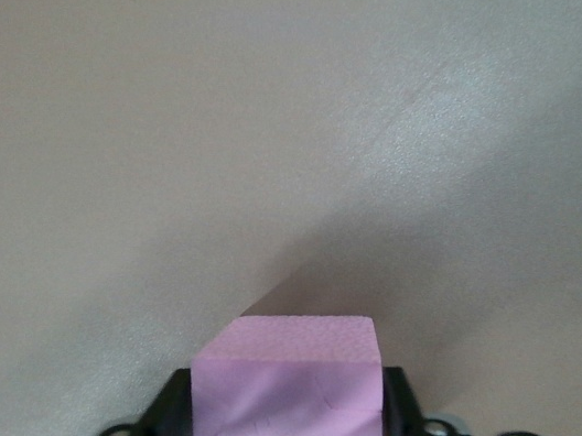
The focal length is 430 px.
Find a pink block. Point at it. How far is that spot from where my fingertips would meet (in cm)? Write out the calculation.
Where the fingertips would meet: at (289, 382), depth ≈ 16.4 cm
Pink block: at (289, 391), depth ≈ 13.3 cm
Forward = object depth − fingertip depth = 13.3 − 16.4 = -3.1 cm
Right of the fingertips ≈ 0.2 cm
Down from the fingertips ≈ -0.8 cm
Total distance = √(forward² + right² + down²) = √((-3.1)² + 0.2² + (-0.8)²) = 3.2 cm
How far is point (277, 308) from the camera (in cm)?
19.2
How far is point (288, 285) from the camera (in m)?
0.192
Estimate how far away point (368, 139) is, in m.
0.187
